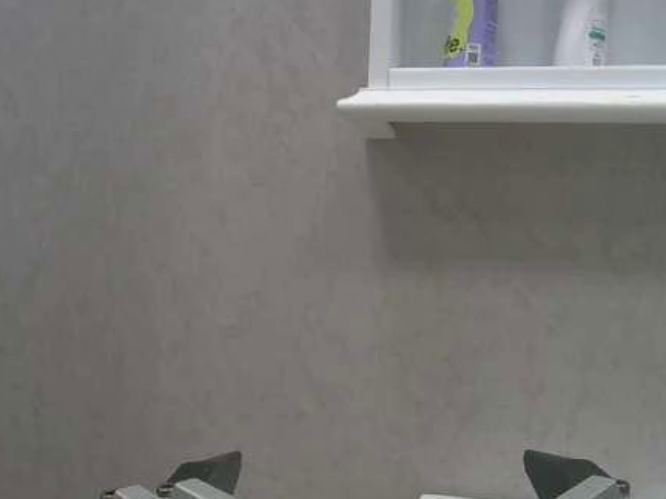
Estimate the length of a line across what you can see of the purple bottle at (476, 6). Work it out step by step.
True size ≈ 3.8 cm
Opposite edges: (452, 5), (497, 8)
Size in the image = sqrt((497 - 452)^2 + (8 - 5)^2) = 45 px
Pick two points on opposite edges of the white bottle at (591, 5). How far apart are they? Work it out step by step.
True size ≈ 3.5 cm
Opposite edges: (565, 4), (608, 7)
Size in the image = sqrt((608 - 565)^2 + (7 - 4)^2) = 43 px
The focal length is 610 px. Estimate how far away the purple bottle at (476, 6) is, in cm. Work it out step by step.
Distance = focal length * true size / size in the image = 610 * 3.8 / 45 = 51.5 cm
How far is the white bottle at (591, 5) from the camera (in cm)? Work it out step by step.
Distance = focal length * true size / size in the image = 610 * 3.5 / 43 = 49.7 cm
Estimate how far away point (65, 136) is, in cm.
66.5
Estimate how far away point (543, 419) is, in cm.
60.2
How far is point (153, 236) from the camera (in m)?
0.660
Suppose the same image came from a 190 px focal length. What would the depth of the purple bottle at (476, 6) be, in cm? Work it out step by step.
Distance = focal length * true size / size in the image = 190 * 3.8 / 45 = 16.0 cm
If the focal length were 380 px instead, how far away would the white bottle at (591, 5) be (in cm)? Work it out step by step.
Distance = focal length * true size / size in the image = 380 * 3.5 / 43 = 30.9 cm
